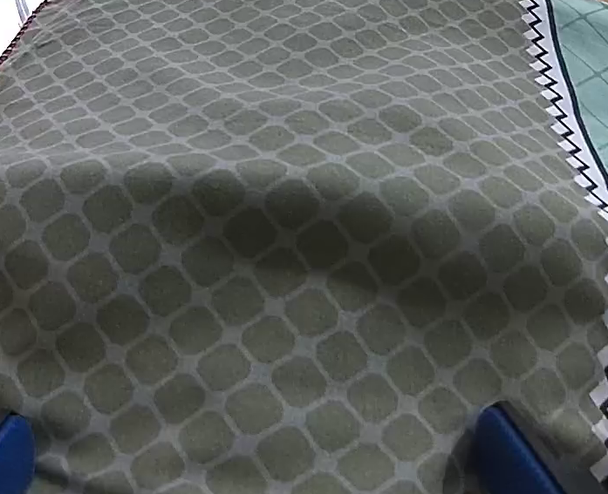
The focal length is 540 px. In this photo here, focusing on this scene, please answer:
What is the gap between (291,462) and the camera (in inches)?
3.70

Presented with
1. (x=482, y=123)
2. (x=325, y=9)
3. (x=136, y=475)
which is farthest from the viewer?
(x=325, y=9)

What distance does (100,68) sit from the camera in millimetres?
165

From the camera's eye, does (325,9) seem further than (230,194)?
Yes

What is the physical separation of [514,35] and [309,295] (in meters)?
0.144

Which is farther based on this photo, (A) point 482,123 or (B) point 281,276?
(A) point 482,123

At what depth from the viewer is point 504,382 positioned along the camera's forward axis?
4.19 inches

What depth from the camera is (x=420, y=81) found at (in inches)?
6.26

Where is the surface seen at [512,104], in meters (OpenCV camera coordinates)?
(0.068, -0.046, 0.160)

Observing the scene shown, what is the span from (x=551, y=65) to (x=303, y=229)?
0.431ft

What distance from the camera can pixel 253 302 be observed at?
11.3cm

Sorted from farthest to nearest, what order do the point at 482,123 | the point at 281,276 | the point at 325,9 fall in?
the point at 325,9 → the point at 482,123 → the point at 281,276

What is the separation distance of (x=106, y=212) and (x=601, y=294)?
0.384 ft

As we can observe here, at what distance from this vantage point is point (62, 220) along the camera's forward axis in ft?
0.365

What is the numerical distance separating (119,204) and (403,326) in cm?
6.7

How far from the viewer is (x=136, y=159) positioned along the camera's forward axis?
0.120 metres

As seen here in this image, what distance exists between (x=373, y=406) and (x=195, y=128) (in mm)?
83

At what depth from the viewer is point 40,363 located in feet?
0.338

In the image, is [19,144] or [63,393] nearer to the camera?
[63,393]

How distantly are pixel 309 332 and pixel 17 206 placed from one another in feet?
0.236

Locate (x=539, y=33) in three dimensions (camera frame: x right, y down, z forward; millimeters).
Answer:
(96, -86, 190)

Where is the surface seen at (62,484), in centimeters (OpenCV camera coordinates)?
(-4.6, 4.6, 8.9)

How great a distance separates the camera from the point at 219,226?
11.6cm
